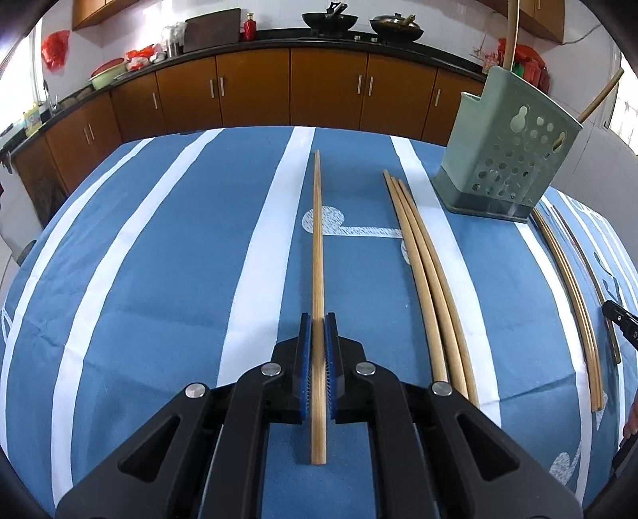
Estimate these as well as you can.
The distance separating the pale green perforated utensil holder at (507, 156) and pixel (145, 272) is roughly 30.2 cm.
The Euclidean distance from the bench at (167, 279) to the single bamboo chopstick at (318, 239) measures 10.6 cm.
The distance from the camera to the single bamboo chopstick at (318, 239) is 16.5 cm.
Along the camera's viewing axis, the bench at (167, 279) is 14.2 cm out.
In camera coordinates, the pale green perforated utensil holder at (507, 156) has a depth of 15.2 cm.
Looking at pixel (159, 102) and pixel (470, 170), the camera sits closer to pixel (470, 170).
